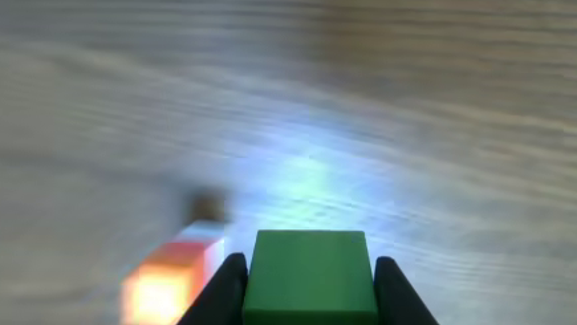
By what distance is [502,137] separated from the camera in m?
0.25

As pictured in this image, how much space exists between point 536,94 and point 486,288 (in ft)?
0.40

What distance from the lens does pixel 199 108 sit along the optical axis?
26.2cm

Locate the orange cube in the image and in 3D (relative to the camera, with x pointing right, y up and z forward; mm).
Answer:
(167, 292), at (-62, -67, 228)

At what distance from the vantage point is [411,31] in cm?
23.9

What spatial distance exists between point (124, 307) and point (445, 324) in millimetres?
210

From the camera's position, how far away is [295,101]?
25.5 centimetres

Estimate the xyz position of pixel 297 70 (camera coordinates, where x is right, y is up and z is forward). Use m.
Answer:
(0.006, 0.053, 0.251)

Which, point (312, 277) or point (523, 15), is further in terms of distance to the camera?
point (523, 15)

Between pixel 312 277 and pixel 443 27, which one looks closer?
pixel 312 277

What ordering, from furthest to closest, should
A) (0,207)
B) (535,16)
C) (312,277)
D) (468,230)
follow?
(0,207), (468,230), (535,16), (312,277)

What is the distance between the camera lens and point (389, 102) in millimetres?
249

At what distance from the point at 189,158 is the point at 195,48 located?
66 millimetres

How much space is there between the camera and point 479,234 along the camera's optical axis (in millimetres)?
260

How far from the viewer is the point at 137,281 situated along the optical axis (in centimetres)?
23.1

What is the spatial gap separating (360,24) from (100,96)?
162mm

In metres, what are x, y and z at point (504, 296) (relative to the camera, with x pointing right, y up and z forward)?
(0.135, -0.084, 0.266)

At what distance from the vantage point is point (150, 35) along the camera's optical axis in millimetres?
256
